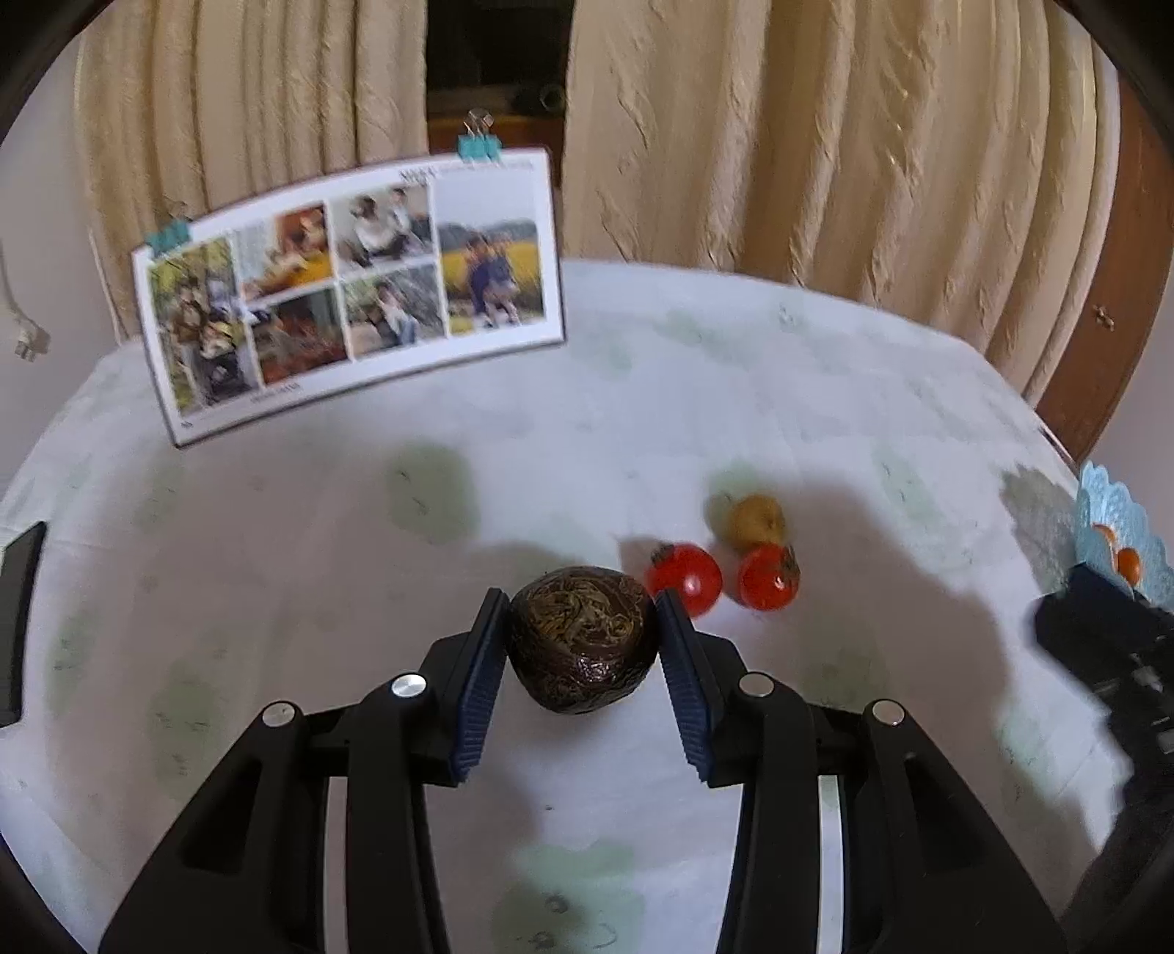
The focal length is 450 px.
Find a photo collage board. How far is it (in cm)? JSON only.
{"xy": [353, 293], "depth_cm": 23.6}
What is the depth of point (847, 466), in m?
0.239
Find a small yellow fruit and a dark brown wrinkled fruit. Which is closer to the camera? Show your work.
Small yellow fruit: pixel (756, 519), depth ≈ 18.1 cm
Dark brown wrinkled fruit: pixel (584, 637), depth ≈ 10.1 cm
Compare the depths: 10.1 < 18.1
Closer: dark brown wrinkled fruit
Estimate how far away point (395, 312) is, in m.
0.253
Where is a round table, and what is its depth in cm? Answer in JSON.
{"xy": [808, 381], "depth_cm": 30.2}
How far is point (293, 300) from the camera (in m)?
0.219
